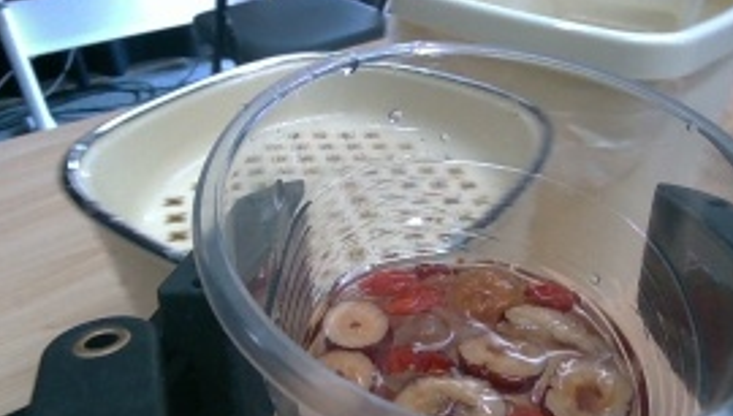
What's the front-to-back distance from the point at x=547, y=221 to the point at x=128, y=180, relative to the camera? 8.1 centimetres
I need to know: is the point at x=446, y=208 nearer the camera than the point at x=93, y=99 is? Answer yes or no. Yes
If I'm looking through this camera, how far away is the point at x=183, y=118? 24.2 centimetres
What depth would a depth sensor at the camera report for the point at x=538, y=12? 38.3 centimetres
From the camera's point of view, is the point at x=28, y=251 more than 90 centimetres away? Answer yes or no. No
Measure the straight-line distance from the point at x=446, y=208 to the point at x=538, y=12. 28.9 centimetres
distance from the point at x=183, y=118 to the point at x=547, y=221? 16.0 centimetres
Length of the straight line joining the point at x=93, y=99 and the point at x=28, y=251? 187.1 centimetres
